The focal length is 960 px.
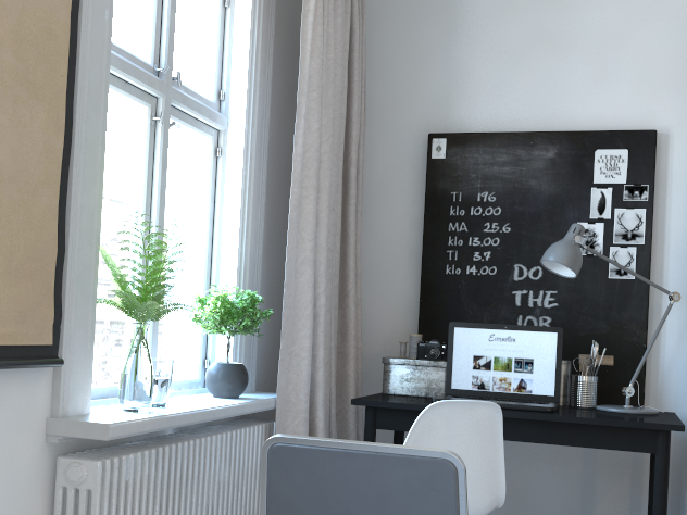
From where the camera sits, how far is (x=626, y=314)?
13.3ft

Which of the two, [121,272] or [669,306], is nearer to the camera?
[121,272]

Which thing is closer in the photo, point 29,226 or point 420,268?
point 29,226

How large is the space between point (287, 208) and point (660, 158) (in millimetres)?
1571

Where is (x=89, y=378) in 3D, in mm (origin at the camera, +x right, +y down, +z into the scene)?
(-695, 331, 2589)

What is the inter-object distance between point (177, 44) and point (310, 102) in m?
0.58

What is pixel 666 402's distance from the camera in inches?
159

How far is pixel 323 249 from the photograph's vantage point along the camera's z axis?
375 cm

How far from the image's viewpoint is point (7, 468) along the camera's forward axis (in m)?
2.26

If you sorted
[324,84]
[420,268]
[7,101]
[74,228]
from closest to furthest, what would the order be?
[7,101]
[74,228]
[324,84]
[420,268]

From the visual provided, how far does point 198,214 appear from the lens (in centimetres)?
359

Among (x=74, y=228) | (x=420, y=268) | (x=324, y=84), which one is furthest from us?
(x=420, y=268)

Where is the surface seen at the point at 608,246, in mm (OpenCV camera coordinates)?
(1099, -45, 4101)

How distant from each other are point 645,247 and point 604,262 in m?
0.17

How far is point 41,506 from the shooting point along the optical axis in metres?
2.40

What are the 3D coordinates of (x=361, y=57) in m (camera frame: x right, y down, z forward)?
(0.08, -0.89, 4.37)

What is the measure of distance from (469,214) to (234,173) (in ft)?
3.74

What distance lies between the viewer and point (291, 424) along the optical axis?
11.9 feet

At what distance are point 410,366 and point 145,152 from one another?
4.83 feet

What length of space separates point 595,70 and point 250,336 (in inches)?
73.8

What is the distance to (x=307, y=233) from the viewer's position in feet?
12.1

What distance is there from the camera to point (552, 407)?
3482 millimetres

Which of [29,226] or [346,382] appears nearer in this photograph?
[29,226]
